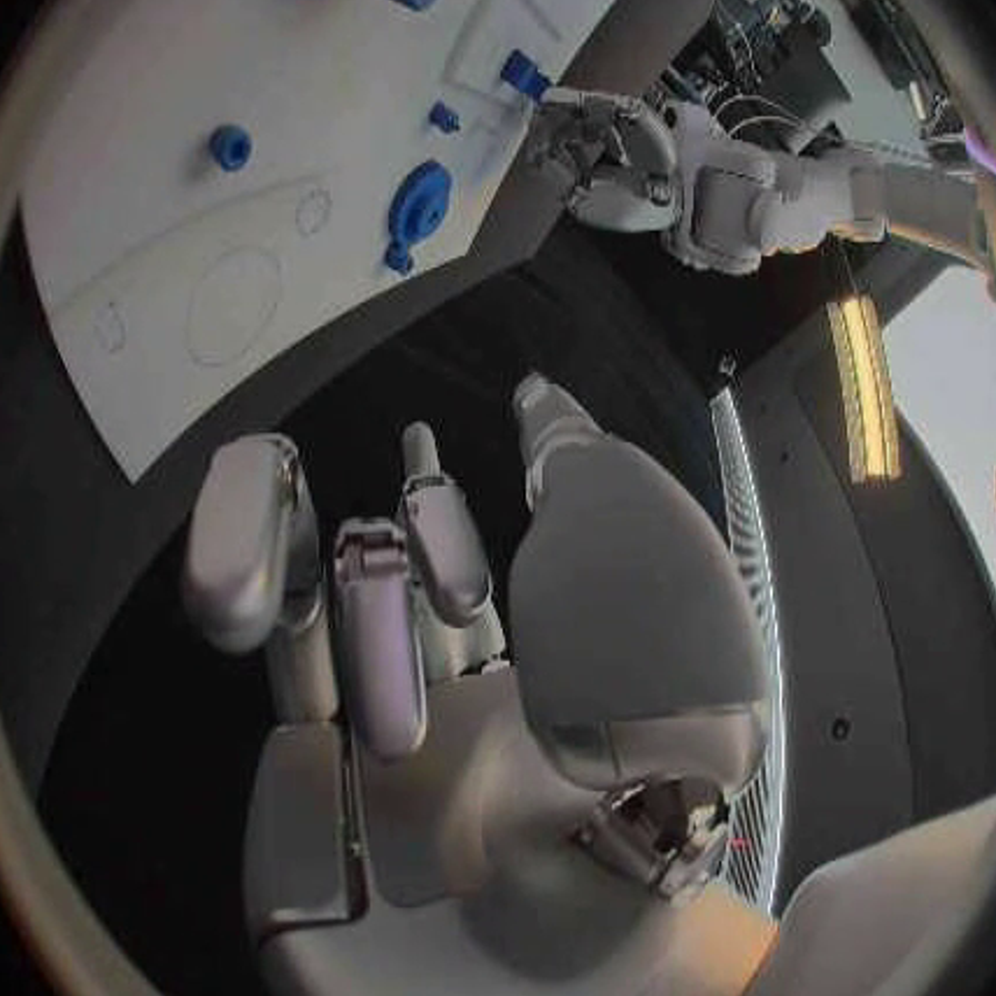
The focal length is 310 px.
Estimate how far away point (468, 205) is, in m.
0.284
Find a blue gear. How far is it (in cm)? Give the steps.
Position in the image: (420, 203)
Edges: (390, 265), (441, 163)
Span in pixels = √((441 - 390)² + (265 - 163)²) = 114 px
Real span ≈ 7.8 cm
Distance from the camera = focal length · real span / span in pixels = 310 · 7.8 / 114 = 21.2 cm
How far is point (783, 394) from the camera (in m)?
1.884
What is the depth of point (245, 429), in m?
0.204
